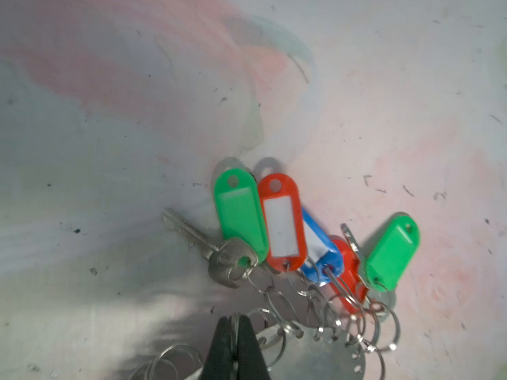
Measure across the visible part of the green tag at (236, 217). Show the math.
Actual span: about 2.2 cm
Edges: (220, 221), (262, 212)
Apparent span = sqrt((262 - 220)^2 + (221 - 212)^2) = 43 px
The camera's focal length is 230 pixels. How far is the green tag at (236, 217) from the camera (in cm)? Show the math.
Distance = focal length * actual span / apparent span = 230 * 2.2 / 43 = 11.8 cm
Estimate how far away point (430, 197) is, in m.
0.15
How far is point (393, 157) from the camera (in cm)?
14.0
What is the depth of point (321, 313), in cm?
13.4
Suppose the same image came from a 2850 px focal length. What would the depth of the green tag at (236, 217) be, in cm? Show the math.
Distance = focal length * actual span / apparent span = 2850 * 2.2 / 43 = 145.8 cm
